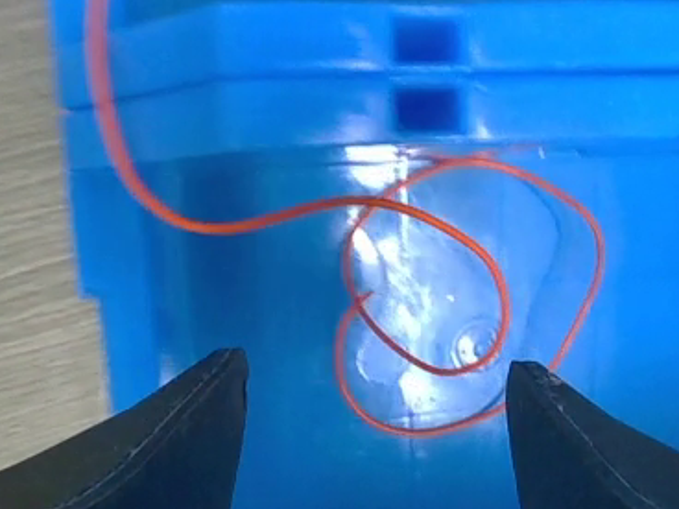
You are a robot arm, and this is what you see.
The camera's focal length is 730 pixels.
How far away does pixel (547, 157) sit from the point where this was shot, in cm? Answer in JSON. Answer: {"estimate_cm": 23.5}
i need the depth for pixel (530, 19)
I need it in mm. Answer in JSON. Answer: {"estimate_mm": 117}
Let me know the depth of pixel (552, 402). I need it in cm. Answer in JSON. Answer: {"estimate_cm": 11.2}
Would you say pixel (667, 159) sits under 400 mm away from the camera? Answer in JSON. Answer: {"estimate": true}
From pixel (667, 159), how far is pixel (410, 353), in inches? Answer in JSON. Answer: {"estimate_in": 4.3}
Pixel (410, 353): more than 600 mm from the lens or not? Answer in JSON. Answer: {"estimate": false}
